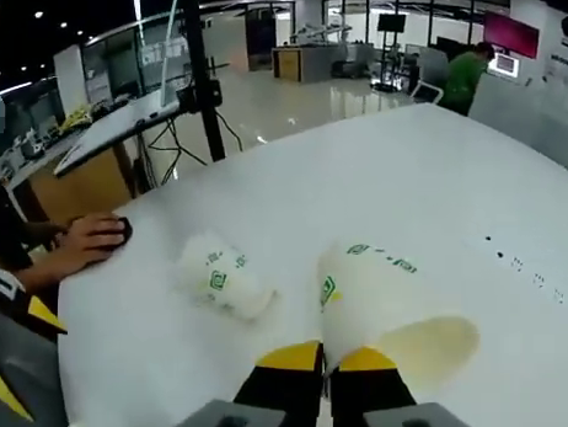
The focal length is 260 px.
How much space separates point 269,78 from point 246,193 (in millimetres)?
5166

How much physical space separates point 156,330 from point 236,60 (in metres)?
5.88

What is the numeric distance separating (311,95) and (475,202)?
3.50 meters

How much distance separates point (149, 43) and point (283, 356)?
626.3 centimetres

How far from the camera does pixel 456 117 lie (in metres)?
0.69

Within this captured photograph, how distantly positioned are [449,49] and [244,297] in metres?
4.00

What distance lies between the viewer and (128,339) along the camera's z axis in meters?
0.24

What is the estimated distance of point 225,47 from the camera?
15.387 ft

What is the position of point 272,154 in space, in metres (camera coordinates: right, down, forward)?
(-0.027, -0.126, 0.544)

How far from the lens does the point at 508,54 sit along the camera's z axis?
1.35m

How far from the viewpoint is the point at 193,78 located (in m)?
0.49

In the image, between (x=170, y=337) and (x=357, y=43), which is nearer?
(x=170, y=337)

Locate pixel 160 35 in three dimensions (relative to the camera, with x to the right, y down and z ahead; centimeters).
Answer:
(-286.1, -379.1, 415.2)

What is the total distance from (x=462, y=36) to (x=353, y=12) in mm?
2343

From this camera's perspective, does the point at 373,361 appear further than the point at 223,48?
No

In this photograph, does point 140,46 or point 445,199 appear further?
point 140,46

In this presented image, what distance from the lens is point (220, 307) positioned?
0.893 feet

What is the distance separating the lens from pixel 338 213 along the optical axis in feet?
1.23

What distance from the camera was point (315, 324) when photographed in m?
0.24

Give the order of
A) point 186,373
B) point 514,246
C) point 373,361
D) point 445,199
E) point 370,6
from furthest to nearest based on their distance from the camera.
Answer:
point 370,6
point 445,199
point 514,246
point 186,373
point 373,361

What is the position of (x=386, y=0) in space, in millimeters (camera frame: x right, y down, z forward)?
(1772, -4200, 3463)

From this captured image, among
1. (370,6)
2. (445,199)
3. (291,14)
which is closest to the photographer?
(445,199)

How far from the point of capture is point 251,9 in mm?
4392
